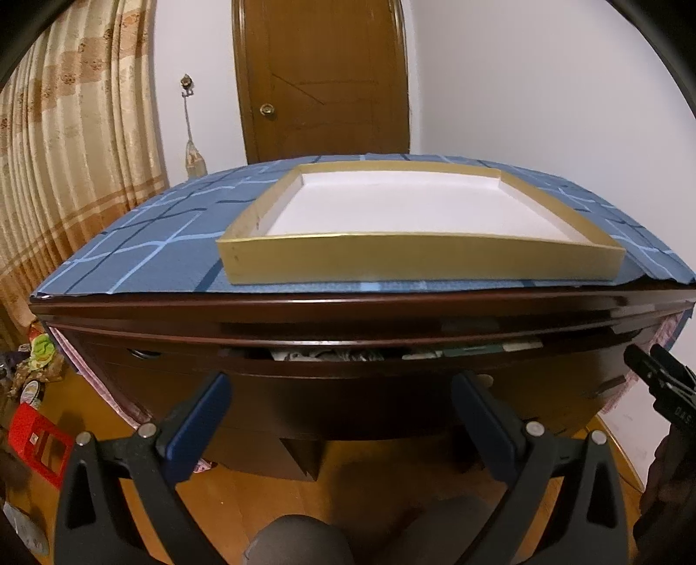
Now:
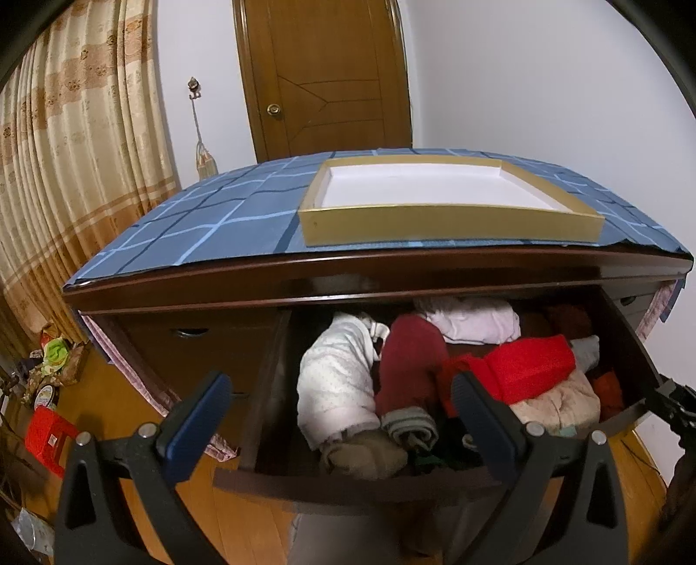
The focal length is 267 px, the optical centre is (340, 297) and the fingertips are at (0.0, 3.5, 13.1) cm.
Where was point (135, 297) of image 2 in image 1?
[84, 318]
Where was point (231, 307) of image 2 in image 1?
[168, 340]
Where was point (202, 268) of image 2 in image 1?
[130, 300]
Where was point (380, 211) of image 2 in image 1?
[318, 241]
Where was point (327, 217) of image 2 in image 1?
[251, 249]
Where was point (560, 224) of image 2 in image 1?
[571, 259]
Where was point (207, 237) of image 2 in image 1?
[149, 258]
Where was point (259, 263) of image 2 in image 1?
[180, 302]
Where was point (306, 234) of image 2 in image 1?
[228, 270]
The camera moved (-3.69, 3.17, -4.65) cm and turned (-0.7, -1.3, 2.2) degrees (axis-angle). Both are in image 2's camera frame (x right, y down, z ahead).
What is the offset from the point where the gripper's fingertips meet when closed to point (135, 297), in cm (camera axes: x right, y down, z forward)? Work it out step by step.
Match in image 1: (84, 318)
Lens distortion: too large to triangulate
Depth by eye ≈ 23.8 cm
Right of the camera ≈ -23.4 cm
Down from the camera ≈ 0.1 cm
Offset = (right, down, depth) − fingertips = (-23.4, 0.1, 23.8) − (0.0, 3.5, 13.1) = (-23.4, -3.4, 10.7) cm
Between the fingers? no
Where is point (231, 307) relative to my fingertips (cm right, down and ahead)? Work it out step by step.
Match in image 1: (168, 340)
Lens distortion: too large to triangulate
Depth by eye ≈ 25.0 cm
Right of the camera ≈ -10.8 cm
Down from the camera ≈ 1.0 cm
Offset = (right, down, depth) − fingertips = (-10.8, 1.0, 25.0) − (0.0, 3.5, 13.1) = (-10.8, -2.5, 11.9) cm
Between the fingers? no
